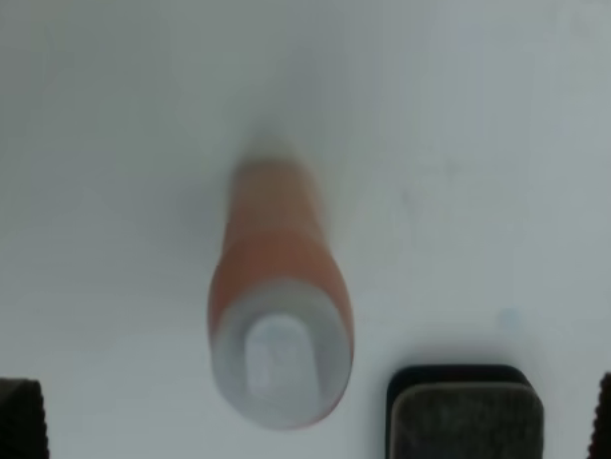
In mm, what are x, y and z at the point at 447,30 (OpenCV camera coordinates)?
(48, -68, 277)

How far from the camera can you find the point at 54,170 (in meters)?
0.287

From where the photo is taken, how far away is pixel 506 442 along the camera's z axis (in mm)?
292

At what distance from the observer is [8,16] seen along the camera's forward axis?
27.5 centimetres

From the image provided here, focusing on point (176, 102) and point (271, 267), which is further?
point (176, 102)

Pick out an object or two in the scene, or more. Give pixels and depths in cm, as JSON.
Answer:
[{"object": "pink bottle", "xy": [279, 294], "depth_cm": 19.1}, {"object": "black felt eraser", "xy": [468, 443], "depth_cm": 29.3}]

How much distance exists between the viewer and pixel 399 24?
277mm

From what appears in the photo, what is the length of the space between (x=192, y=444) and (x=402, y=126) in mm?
143

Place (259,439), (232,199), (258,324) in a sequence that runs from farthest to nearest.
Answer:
1. (259,439)
2. (232,199)
3. (258,324)

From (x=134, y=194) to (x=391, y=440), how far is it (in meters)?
0.128

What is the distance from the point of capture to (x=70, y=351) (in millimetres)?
303

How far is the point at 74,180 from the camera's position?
288mm

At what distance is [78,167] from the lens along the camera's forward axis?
0.941 ft

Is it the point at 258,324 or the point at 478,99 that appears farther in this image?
the point at 478,99

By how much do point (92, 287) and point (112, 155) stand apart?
0.050 m

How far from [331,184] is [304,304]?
0.104m

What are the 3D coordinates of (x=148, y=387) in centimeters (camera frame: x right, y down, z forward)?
(-5.9, 5.9, 30.6)

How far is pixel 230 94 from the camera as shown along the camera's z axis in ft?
0.925
